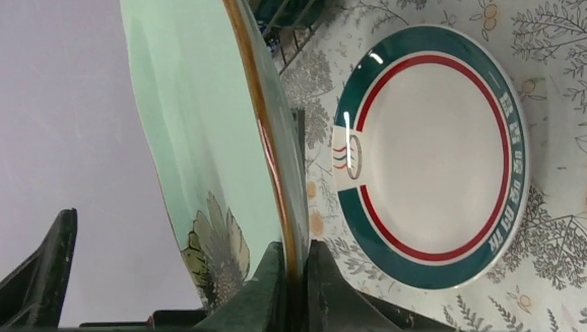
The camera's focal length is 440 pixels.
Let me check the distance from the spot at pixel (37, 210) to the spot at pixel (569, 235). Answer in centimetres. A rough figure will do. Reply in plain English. Looks like 73 centimetres.
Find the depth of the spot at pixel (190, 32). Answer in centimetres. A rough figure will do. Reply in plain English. 17 centimetres or so.
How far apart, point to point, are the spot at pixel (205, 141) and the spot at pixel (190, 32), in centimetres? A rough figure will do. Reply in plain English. 5 centimetres
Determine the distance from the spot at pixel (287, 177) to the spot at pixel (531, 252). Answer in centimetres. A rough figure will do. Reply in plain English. My estimate is 23 centimetres.
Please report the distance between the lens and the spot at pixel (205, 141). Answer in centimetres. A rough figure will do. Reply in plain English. 20 centimetres or so.
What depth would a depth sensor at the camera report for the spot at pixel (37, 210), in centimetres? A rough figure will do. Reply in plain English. It's about 71 centimetres away.
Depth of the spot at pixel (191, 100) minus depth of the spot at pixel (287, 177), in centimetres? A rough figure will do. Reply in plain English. The spot at pixel (191, 100) is farther by 7 centimetres.
